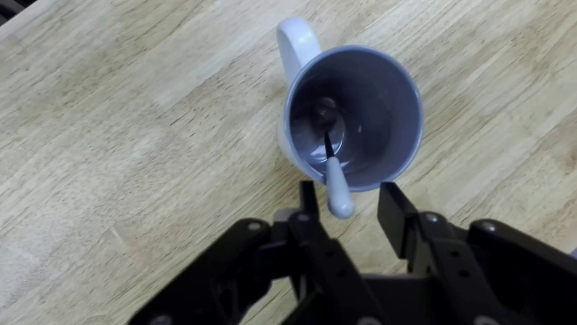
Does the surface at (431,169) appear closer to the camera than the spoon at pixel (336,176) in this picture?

No.

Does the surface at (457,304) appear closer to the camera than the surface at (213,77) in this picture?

Yes.

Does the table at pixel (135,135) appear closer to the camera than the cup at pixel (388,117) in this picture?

No.

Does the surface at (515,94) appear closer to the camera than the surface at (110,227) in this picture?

No.

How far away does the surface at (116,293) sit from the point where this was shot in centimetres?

Maybe 29.9cm.

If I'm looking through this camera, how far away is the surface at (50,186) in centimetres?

28.9cm, roughly.

